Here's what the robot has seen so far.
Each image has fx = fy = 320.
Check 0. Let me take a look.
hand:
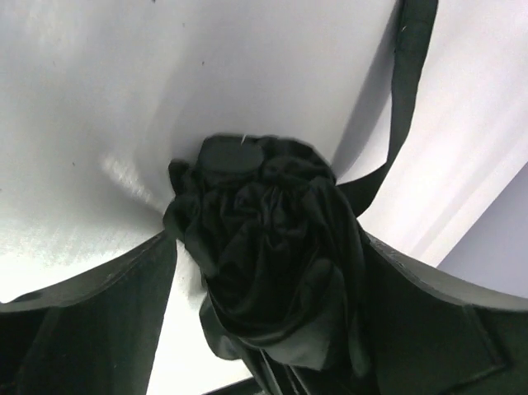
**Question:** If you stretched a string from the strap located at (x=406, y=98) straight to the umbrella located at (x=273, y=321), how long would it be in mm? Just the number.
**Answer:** 155

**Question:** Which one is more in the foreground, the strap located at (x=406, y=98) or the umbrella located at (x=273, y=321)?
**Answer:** umbrella

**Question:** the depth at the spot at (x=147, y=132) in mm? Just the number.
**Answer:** 116

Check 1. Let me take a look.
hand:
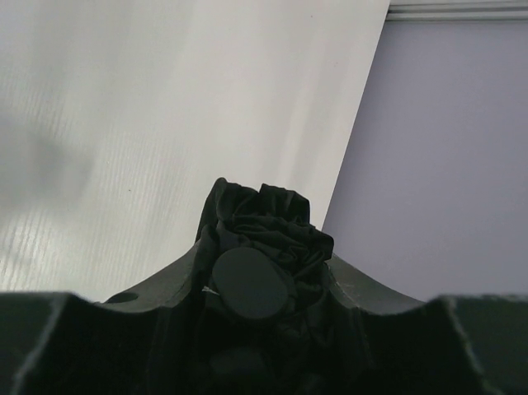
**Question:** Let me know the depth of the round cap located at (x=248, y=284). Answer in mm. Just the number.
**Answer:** 84

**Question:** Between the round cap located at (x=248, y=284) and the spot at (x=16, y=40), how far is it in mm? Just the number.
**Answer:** 243

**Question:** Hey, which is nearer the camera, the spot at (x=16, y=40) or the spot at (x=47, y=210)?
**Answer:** spot at (x=16, y=40)

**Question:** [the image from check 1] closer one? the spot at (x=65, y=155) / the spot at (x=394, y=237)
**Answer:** spot at (x=65, y=155)

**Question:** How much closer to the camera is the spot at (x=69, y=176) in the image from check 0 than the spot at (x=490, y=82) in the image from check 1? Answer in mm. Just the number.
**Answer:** 578

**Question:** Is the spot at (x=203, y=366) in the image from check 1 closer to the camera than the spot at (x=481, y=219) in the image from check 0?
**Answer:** Yes.

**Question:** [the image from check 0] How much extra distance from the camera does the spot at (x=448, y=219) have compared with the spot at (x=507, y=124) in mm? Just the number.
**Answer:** 105

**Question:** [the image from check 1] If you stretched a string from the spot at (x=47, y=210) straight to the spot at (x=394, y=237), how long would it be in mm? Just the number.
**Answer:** 710

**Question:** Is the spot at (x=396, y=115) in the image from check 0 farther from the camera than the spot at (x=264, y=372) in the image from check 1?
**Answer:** Yes.

